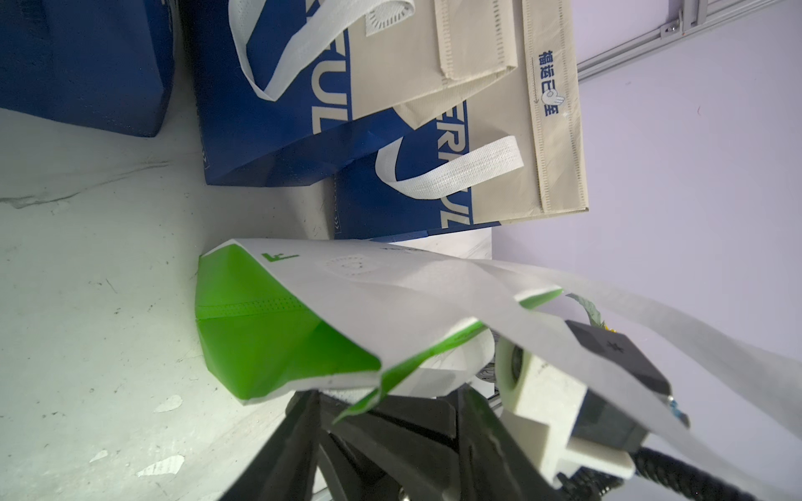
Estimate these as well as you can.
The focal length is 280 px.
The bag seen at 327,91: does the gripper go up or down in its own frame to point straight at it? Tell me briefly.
Move up.
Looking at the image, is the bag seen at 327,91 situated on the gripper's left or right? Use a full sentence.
Relative to the gripper, the bag seen at 327,91 is on the left.
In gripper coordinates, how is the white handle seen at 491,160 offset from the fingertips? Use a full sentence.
From the current fingertip position, the white handle seen at 491,160 is reached by moving 3.1 in to the right, 1.7 in up and 6.8 in forward.
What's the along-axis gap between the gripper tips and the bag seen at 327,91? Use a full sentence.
Projected onto the approach axis, the distance from the fingertips to the bag seen at 327,91 comes to 5.1 in.
